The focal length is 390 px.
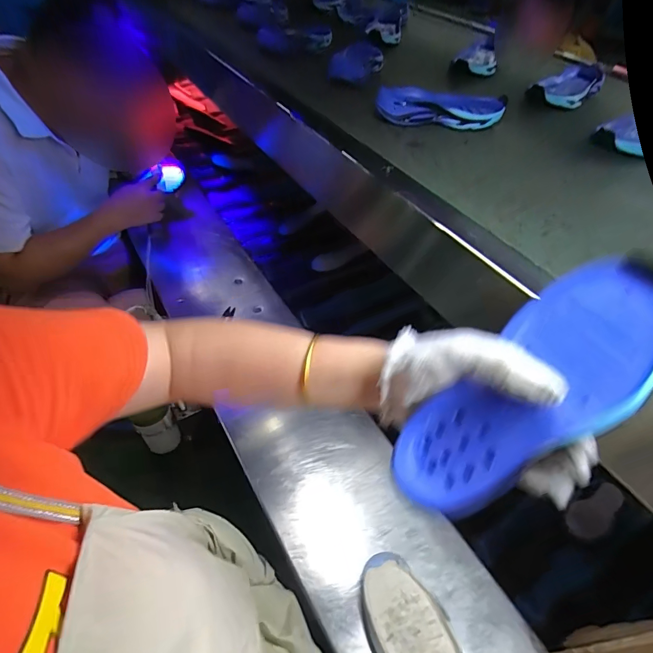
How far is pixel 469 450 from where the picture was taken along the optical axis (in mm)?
261

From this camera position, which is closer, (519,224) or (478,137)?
(519,224)

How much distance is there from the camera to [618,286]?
0.245 m

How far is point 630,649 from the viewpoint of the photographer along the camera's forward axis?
0.376 metres

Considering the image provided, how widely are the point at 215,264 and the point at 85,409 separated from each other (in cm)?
81.2

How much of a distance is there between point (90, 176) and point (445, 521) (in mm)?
1098

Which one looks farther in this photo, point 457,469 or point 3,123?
point 3,123

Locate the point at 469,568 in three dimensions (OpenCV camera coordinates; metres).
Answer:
(0.208, 0.354, 0.574)

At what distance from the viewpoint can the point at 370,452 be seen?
68.2 centimetres

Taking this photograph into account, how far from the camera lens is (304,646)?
389 millimetres

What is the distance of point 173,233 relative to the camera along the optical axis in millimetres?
1043

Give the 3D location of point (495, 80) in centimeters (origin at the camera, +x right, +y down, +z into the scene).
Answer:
(34.2, -50.0, 79.7)

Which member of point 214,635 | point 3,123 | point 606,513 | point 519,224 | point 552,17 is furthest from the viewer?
point 552,17

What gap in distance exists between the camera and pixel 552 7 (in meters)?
1.267

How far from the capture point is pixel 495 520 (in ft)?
2.119

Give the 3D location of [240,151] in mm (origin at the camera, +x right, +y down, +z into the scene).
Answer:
(-316, -642, 1440)

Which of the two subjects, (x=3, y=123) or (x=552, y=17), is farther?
(x=552, y=17)

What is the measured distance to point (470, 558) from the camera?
0.583 metres

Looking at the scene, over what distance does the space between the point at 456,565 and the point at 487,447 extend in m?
0.430

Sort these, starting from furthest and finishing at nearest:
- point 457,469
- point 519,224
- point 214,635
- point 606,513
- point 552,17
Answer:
point 552,17 → point 606,513 → point 519,224 → point 457,469 → point 214,635

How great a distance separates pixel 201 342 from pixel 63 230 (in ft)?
2.288

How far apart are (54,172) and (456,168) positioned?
0.831 metres

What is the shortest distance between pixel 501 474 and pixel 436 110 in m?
0.526
